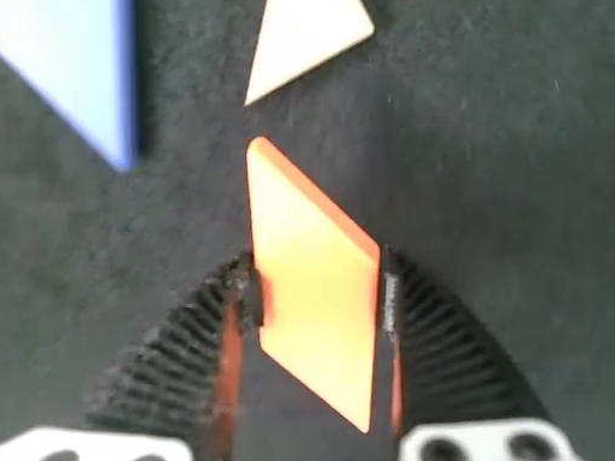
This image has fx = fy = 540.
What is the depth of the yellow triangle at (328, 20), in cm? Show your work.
Real span ≈ 2.5 cm
Edge pixels: (266, 7), (373, 30)
Span in pixels = √((373 − 266)² + (30 − 7)²) = 109 px
Depth = focal length × real span / span in pixels = 540 × 2.5 / 109 = 12.4 cm
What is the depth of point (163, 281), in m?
0.163
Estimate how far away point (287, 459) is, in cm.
19.5
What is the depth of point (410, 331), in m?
0.104
